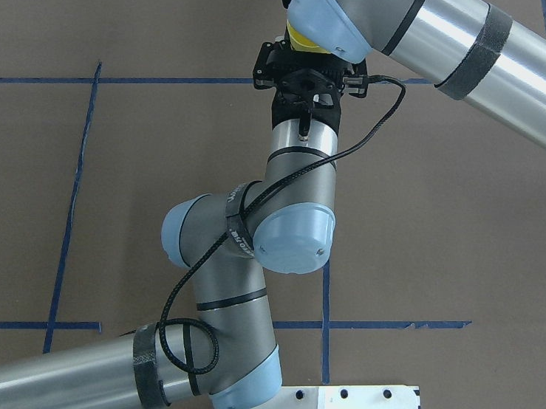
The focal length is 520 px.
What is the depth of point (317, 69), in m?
0.52
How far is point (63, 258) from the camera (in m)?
0.79
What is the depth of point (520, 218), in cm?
81.8
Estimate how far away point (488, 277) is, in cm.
78.5
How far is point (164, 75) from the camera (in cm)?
89.8
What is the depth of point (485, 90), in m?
0.40
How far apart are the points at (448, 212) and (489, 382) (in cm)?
24.8
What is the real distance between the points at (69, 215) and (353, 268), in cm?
45.4
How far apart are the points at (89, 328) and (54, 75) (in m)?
0.43
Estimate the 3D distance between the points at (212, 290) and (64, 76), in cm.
57.2
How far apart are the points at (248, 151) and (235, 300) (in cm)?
36.0
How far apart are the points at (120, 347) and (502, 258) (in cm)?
54.6
